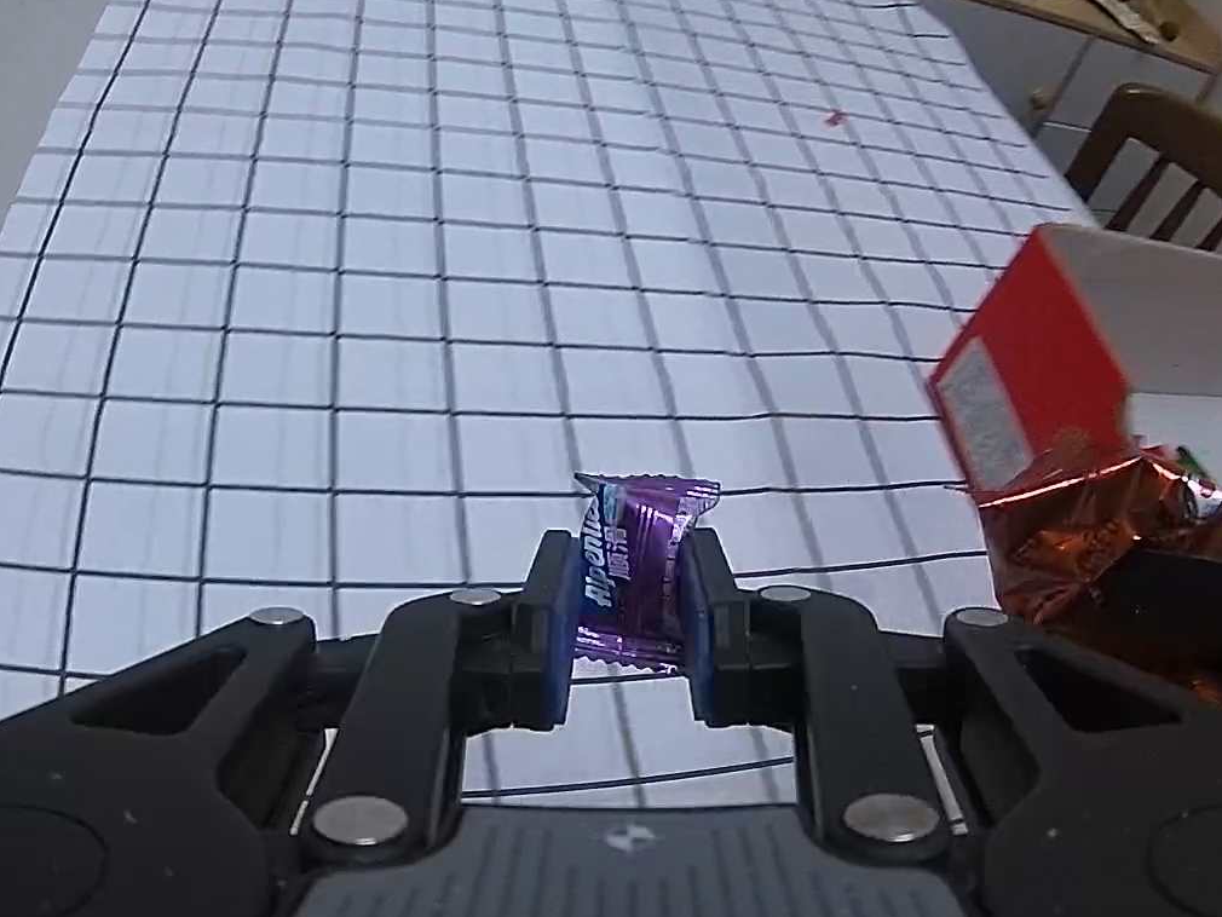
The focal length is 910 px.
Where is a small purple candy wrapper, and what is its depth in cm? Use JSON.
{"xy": [639, 515], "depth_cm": 15.6}
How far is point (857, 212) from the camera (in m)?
0.548
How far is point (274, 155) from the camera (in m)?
0.439
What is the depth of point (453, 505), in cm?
33.6
